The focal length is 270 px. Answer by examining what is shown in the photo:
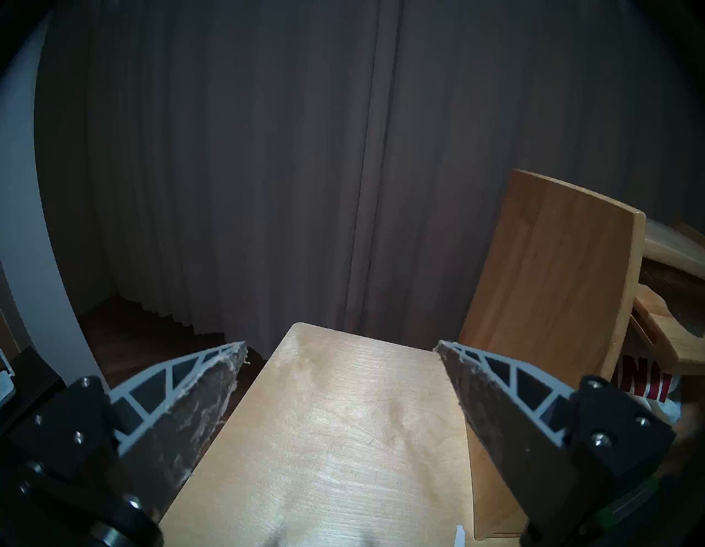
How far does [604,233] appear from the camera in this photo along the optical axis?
0.622 feet

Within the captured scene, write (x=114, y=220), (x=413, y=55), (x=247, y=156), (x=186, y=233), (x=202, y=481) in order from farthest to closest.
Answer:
(x=114, y=220), (x=186, y=233), (x=247, y=156), (x=413, y=55), (x=202, y=481)

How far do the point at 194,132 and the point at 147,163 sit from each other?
14.21 inches

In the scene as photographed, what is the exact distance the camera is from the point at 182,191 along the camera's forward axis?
1178 mm

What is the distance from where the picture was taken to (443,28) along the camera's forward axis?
0.740 m

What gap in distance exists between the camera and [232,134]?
40.01 inches

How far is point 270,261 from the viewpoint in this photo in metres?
1.223

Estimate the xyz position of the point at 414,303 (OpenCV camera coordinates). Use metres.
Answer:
(0.292, 0.139, 1.160)

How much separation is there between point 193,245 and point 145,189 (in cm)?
40.5

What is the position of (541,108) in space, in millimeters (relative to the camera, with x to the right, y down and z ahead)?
(657, -553, 776)

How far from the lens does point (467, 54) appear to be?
763 mm

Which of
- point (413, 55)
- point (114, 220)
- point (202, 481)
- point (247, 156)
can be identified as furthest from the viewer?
point (114, 220)

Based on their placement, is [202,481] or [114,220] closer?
[202,481]

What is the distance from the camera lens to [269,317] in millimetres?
1367

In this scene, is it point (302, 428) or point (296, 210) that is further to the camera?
point (296, 210)

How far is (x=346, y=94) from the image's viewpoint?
2.895ft

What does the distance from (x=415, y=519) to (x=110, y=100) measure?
1.954 metres

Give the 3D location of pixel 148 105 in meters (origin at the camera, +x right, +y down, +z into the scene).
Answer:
(-0.933, -0.775, 1.054)

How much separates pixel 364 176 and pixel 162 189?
0.990 metres

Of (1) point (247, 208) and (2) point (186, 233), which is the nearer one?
(1) point (247, 208)

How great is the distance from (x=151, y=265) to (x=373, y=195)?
4.329 feet

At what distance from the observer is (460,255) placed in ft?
3.401

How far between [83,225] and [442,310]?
2.085m
